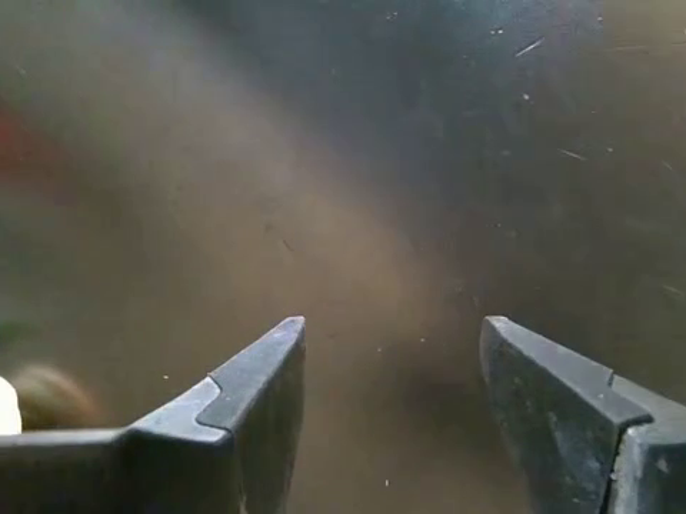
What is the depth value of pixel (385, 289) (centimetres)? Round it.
19 centimetres
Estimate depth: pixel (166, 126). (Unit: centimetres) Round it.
23 centimetres
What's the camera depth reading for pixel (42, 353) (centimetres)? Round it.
23 centimetres
